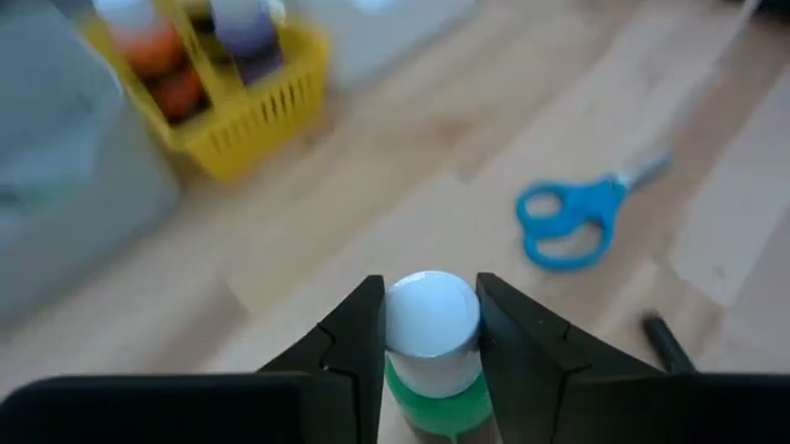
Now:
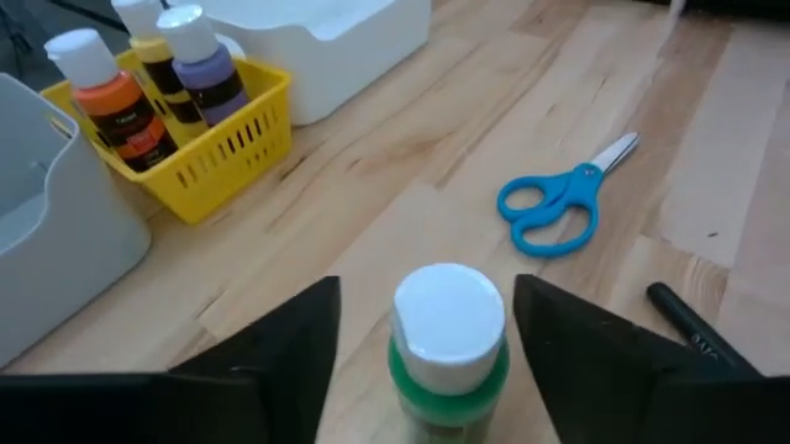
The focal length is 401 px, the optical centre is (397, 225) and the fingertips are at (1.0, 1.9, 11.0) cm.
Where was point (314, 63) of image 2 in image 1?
[352, 27]
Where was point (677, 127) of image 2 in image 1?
[712, 151]
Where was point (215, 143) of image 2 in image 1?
[249, 109]
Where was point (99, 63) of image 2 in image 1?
[142, 16]
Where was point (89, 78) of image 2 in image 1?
[131, 29]
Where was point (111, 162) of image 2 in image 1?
[148, 114]
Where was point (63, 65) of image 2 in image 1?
[107, 14]
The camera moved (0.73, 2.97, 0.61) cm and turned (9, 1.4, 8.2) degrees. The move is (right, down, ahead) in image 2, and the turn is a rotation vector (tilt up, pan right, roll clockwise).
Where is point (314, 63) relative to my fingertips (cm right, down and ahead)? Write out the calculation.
Same point in image 1: (352, 27)
Lens distortion: small
Corrected for the turn = (352, 27) rotated by (-9, -1.4, -8.2) degrees = (323, 108)
Disparity in y = 108 - 63 = 45 px
Pixels from centre = 108 - 225 = -117 px
Depth = (focal length · move down - pixels from centre · move ahead) / disparity = (401 · 2.97 - (-117) · 0.61) / 45 = (1190.97 - (-71.37)) / 45 = 1262.34 / 45 = 28.1 cm
Right of the camera = (x - centre x) · depth / focal length = (314 - 397) · 28.1 / 401 = -5.8 cm
Down from the camera = (y - centre y) · depth / focal length = (63 - 225) · 28.1 / 401 = -11.4 cm
From the fingertips = (right, down, depth) - fingertips = (-5.8, -11.4, 28.1) - (1.0, 1.9, 11.0) = (-6.8, -13.3, 17.1) cm
Between the fingers? no
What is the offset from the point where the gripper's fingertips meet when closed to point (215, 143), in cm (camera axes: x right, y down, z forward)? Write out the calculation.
Same point in image 1: (249, 109)
Lens distortion: small
Corrected for the turn = (249, 109) rotated by (-9, -1.4, -8.2) degrees = (232, 196)
Disparity in y = 196 - 143 = 53 px
Pixels from centre = 196 - 225 = -29 px
Depth = (focal length · move down - pixels from centre · move ahead) / disparity = (401 · 2.97 - (-29) · 0.61) / 53 = (1190.97 - (-17.69)) / 53 = 1208.66 / 53 = 22.8 cm
Right of the camera = (x - centre x) · depth / focal length = (215 - 397) · 22.8 / 401 = -10.3 cm
Down from the camera = (y - centre y) · depth / focal length = (143 - 225) · 22.8 / 401 = -4.7 cm
From the fingertips = (right, down, depth) - fingertips = (-10.3, -4.7, 22.8) - (1.0, 1.9, 11.0) = (-11.3, -6.6, 11.8) cm
Between the fingers? no
